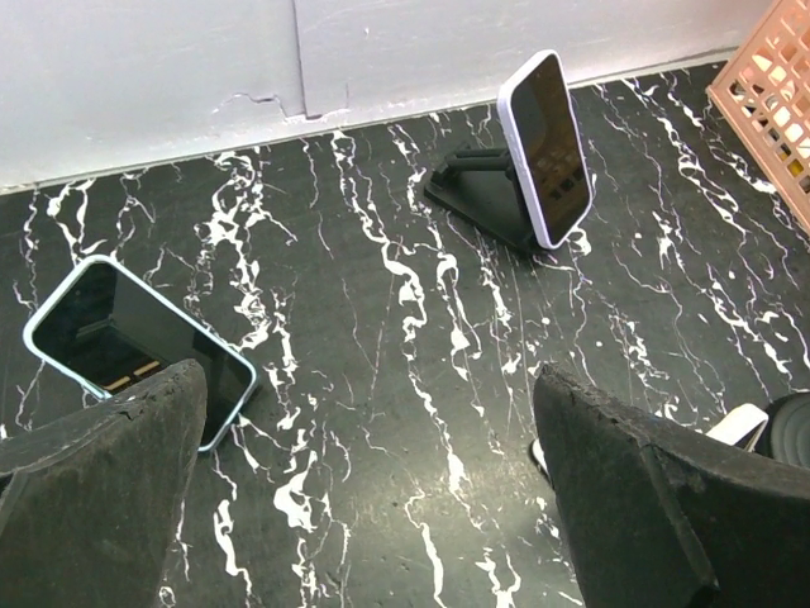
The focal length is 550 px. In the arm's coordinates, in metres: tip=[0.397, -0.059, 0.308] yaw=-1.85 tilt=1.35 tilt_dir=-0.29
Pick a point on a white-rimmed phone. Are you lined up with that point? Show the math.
White-rimmed phone: pixel (534, 107)
Going straight down, the gripper lands at: (356, 510)
Gap right in the image: about 0.129 m
Gap up in the image: about 0.273 m
Image right, in the arm's axes = (cos(yaw), sin(yaw)) = (cos(-1.85), sin(-1.85)) = (-0.276, -0.961)
Image up, in the arm's axes = (-sin(yaw), cos(yaw)) = (0.961, -0.276)
Move = gap right * image right + gap up * image up = 0.129 * (-0.276, -0.961) + 0.273 * (0.961, -0.276) = (0.227, -0.199) m
New position = tip + move = (0.397, -0.059) + (0.227, -0.199) = (0.624, -0.258) m
Length of the move = sqrt(0.227^2 + (-0.199)^2) = 0.302 m
Lined up (within 0.02 m)? 0.302 >= 0.02, so no
